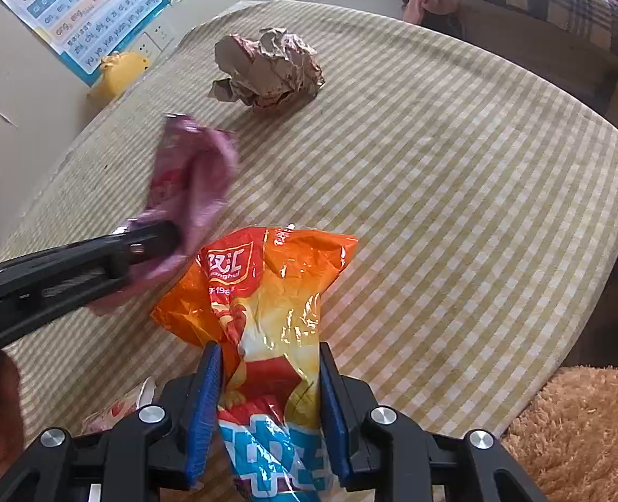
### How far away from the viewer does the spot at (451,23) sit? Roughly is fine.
It's about 319 millimeters away.

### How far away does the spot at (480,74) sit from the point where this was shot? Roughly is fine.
About 207 millimeters.

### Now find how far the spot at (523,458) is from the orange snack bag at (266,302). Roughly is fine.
~137 millimeters

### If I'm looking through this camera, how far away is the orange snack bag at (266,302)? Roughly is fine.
I'd say 125 millimeters.

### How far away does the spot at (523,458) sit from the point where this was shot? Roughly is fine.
104 millimeters or so.

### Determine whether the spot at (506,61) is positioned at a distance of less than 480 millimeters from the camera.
Yep.

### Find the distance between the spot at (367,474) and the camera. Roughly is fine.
About 62 millimeters from the camera.

